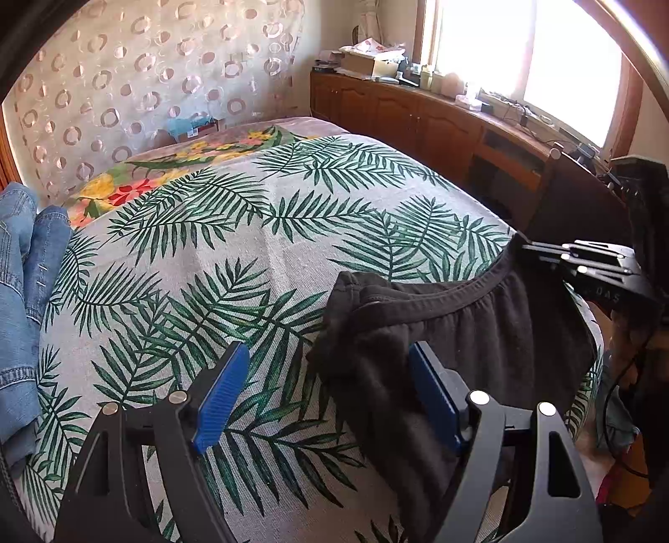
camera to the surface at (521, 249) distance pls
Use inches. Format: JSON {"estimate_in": 6.8}
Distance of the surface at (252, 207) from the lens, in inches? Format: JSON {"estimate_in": 9.2}
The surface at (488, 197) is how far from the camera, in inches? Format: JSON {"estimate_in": 51.7}
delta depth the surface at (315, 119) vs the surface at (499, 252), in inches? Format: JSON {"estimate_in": 40.5}
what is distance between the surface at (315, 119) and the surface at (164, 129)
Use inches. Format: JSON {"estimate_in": 45.1}
